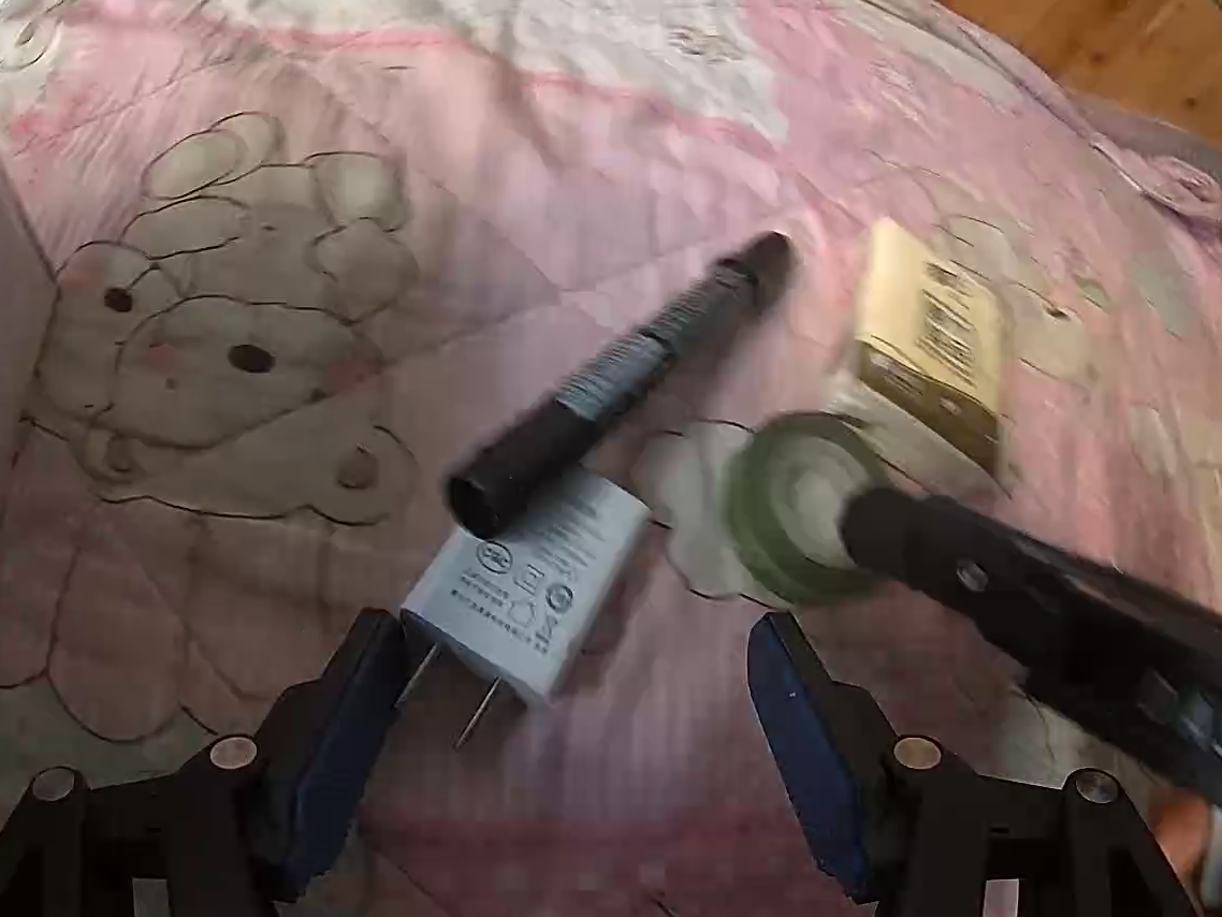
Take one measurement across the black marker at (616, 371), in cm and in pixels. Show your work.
Physical span ~ 1.4 cm
Edge pixels: (600, 352), (643, 404)
Apparent span = sqrt((643 - 600)**2 + (404 - 352)**2) = 67 px
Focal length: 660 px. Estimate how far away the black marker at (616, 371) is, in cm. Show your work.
Distance from the camera = focal length * physical span / apparent span = 660 * 1.4 / 67 = 13.8 cm
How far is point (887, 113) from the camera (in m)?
0.264
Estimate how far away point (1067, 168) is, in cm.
34.4
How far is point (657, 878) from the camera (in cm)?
11.4
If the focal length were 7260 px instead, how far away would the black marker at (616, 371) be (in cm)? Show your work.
Distance from the camera = focal length * physical span / apparent span = 7260 * 1.4 / 67 = 151.7 cm
